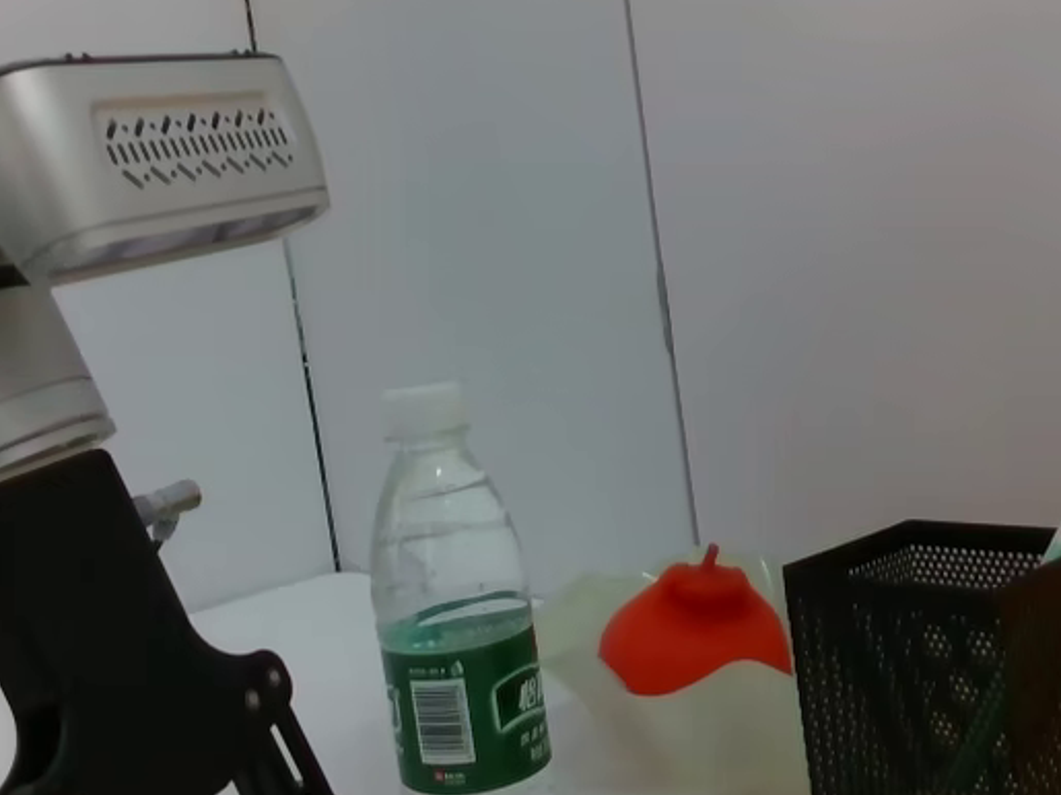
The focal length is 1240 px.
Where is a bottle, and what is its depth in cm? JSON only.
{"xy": [452, 604], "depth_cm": 45.7}
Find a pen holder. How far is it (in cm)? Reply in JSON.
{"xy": [961, 662], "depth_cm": 34.7}
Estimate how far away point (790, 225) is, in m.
0.636
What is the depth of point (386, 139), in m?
0.889
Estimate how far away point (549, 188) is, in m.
0.768
